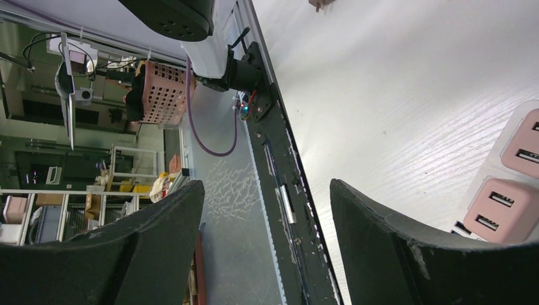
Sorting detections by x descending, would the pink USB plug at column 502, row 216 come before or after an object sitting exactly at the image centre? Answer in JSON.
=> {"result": "before"}
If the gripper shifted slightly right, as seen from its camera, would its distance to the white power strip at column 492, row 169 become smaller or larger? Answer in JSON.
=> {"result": "smaller"}
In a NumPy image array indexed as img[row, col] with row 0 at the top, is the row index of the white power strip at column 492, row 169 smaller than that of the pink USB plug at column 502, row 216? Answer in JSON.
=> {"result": "yes"}
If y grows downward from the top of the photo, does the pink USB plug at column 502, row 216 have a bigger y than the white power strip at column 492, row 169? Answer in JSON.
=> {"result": "yes"}
